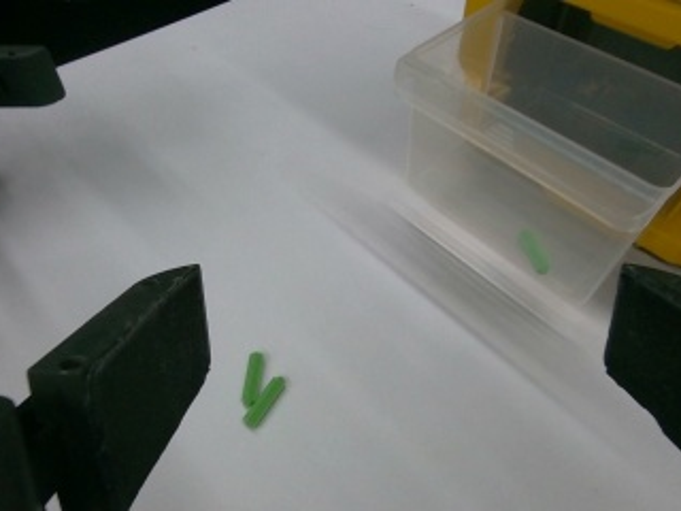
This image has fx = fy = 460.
> Can you tell how far the point at (473,486) is from the camera?
About 18.8 cm.
> How much further from the lens than the point at (467,341) is the point at (71,173)?
About 9.1 cm.
> Camera distance of the point at (652,79)?
About 18.5 cm.
> Which object, the drawer near (567,160) or the point at (369,213), has more distance to the camera?
The point at (369,213).
